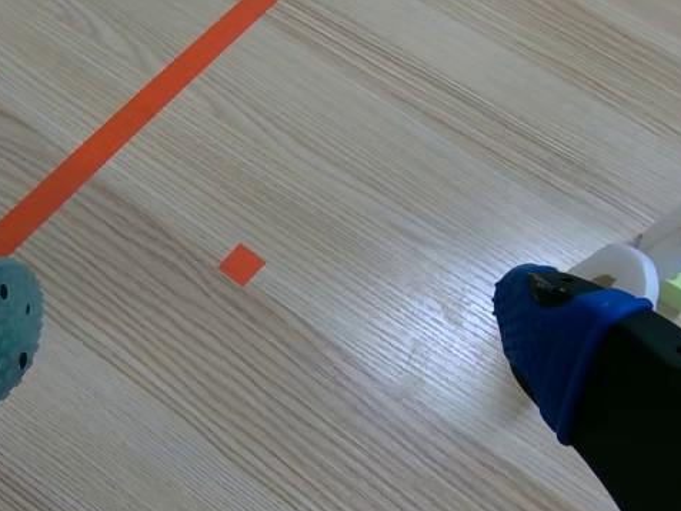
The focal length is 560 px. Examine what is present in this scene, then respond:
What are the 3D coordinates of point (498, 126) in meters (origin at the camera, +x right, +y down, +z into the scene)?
(0.106, -0.087, 0.381)

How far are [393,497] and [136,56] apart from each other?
315mm

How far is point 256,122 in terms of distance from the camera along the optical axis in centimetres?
35.9

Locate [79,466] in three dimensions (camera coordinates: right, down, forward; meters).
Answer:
(-0.129, 0.104, 0.267)

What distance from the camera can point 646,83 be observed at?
16.25 inches

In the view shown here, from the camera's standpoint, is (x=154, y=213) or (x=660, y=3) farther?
(x=660, y=3)

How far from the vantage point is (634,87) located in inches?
16.12

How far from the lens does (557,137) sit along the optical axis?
1.258ft

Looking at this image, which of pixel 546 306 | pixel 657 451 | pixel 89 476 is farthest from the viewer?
pixel 89 476

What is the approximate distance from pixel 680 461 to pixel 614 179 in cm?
34.4

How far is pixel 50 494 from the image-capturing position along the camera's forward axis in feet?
0.85

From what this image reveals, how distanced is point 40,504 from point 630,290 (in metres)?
0.29

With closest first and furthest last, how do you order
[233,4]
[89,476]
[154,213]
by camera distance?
[89,476], [154,213], [233,4]

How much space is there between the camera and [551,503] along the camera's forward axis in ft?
0.95

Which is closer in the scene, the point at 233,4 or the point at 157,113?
the point at 157,113

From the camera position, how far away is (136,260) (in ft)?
1.03

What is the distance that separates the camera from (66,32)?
369 millimetres

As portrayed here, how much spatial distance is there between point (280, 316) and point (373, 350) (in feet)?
0.18

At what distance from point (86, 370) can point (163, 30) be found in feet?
0.77

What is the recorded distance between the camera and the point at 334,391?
29.8cm

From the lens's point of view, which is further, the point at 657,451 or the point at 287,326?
the point at 287,326

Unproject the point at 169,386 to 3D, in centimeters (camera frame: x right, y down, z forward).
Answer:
(-9.0, 6.9, 28.8)

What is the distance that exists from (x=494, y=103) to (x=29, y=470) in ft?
1.17
